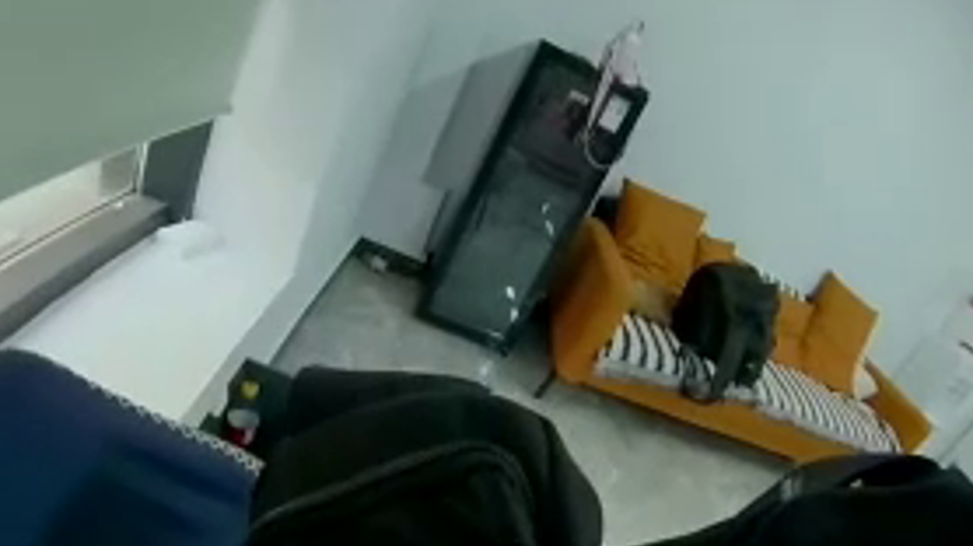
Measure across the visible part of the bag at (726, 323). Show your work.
Real size ~ 40.3 cm
Opposite edges: (726, 264), (726, 390)
Size in the image = 390 - 264 = 126 px
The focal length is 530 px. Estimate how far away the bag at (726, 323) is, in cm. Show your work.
Depth = focal length * real size / size in the image = 530 * 40.3 / 126 = 169.5 cm
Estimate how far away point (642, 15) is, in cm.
169.3
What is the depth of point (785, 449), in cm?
186.6
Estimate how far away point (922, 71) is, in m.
1.821
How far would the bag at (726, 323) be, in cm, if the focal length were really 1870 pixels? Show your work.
Depth = focal length * real size / size in the image = 1870 * 40.3 / 126 = 598.1 cm
